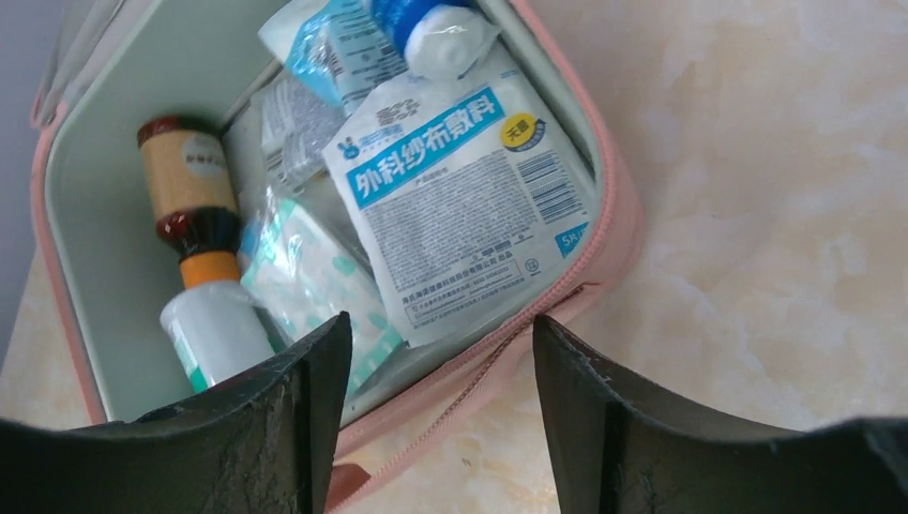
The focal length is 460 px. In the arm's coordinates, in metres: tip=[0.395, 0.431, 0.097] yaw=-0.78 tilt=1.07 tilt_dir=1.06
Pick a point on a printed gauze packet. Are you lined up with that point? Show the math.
Printed gauze packet: at (458, 168)
Where the gripper would land if lowered vertically: (471, 323)
Gap right in the picture: about -0.008 m
Gap up in the picture: about 0.062 m
Picture right, in the arm's axes = (cos(yaw), sin(yaw)) = (cos(-0.78), sin(-0.78)) = (0.711, -0.703)
Picture up, in the arm's axes = (-sin(yaw), cos(yaw)) = (0.703, 0.711)
Move = gap right * picture right + gap up * picture up = -0.008 * (0.711, -0.703) + 0.062 * (0.703, 0.711) = (0.038, 0.050) m
Target = tip + move = (0.395, 0.431) + (0.038, 0.050) = (0.433, 0.481) m
Distance to move = sqrt(0.038^2 + 0.050^2) = 0.063 m
Lined up (within 0.02 m)? 0.063 >= 0.02, so no
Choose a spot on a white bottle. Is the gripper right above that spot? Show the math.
White bottle: at (209, 318)
Where the gripper would land if lowered vertically: (471, 323)
Gap right in the picture: about -0.151 m
Gap up in the picture: about 0.002 m
Picture right, in the arm's axes = (cos(yaw), sin(yaw)) = (cos(-0.78), sin(-0.78)) = (0.711, -0.703)
Picture up, in the arm's axes = (-sin(yaw), cos(yaw)) = (0.703, 0.711)
Move = gap right * picture right + gap up * picture up = -0.151 * (0.711, -0.703) + 0.002 * (0.703, 0.711) = (-0.106, 0.108) m
Target = tip + move = (0.395, 0.431) + (-0.106, 0.108) = (0.289, 0.539) m
Distance to move = sqrt((-0.106)^2 + 0.108^2) = 0.151 m
Lined up (within 0.02 m)? 0.151 >= 0.02, so no
